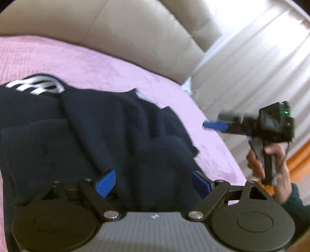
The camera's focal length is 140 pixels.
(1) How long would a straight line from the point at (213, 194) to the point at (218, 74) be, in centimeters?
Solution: Estimated: 150 centimeters.
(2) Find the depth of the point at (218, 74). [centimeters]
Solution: About 131 centimeters from the camera.
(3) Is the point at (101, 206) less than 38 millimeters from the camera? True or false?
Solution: false
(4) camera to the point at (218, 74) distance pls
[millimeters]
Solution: I'd estimate 1312 millimeters.
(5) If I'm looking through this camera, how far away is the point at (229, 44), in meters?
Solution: About 1.22 meters.
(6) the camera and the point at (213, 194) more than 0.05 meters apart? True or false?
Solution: true
